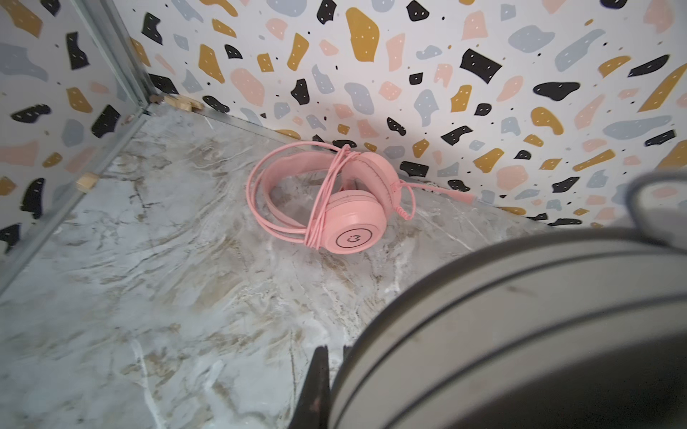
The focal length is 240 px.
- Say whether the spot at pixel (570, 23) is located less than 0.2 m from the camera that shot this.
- no
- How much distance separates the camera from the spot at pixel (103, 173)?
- 0.354 m
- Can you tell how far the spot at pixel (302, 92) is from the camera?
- 0.400 m
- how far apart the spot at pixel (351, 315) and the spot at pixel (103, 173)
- 0.412 m
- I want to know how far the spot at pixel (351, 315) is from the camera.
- 0.342 m
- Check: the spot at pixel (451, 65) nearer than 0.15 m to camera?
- no
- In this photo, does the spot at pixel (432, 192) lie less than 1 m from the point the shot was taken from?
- yes
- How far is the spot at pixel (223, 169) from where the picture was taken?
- 0.397 m
